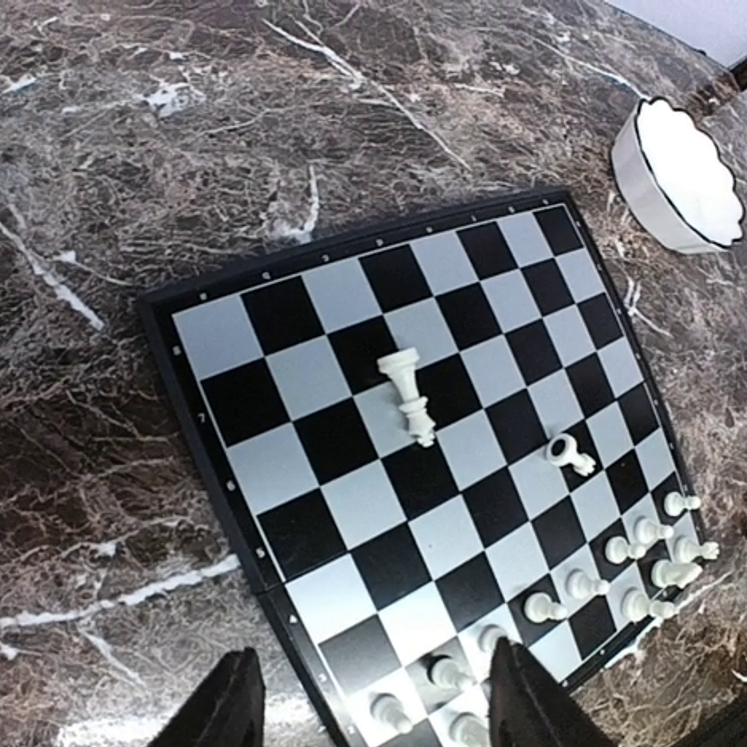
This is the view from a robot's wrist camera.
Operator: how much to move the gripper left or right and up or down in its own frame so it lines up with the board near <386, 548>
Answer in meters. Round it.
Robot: It's 0.01 meters right and 0.08 meters down.
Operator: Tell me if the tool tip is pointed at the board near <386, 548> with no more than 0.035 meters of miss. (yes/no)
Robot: No
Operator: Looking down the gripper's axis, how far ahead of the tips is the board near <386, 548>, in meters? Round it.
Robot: The board near <386, 548>: 0.13 meters.
